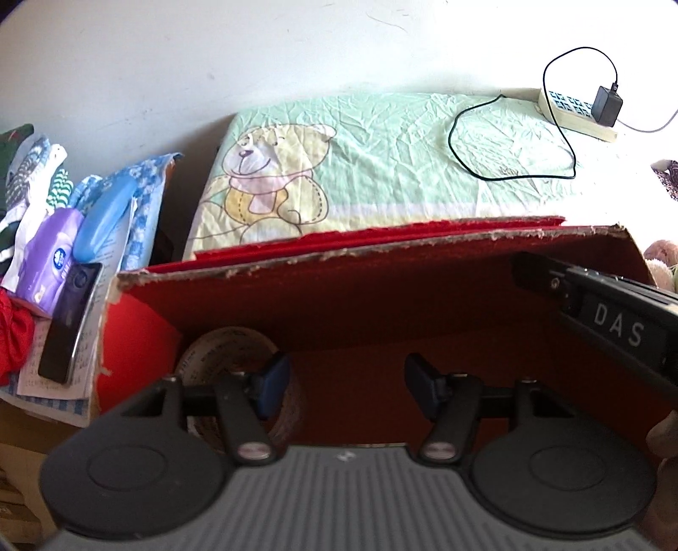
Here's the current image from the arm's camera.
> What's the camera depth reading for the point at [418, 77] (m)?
0.436 m
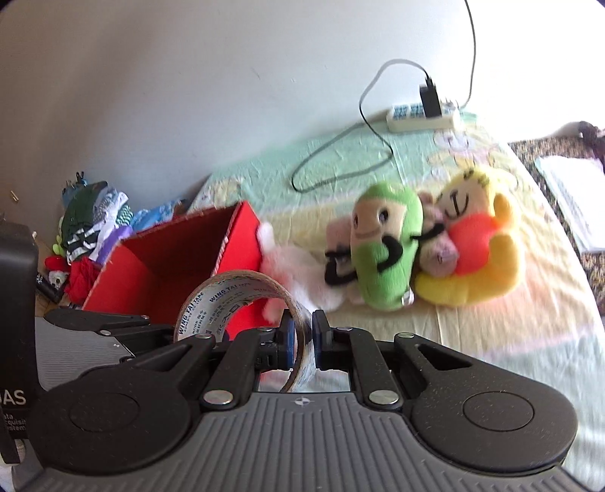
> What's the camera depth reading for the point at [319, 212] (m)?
0.479 m
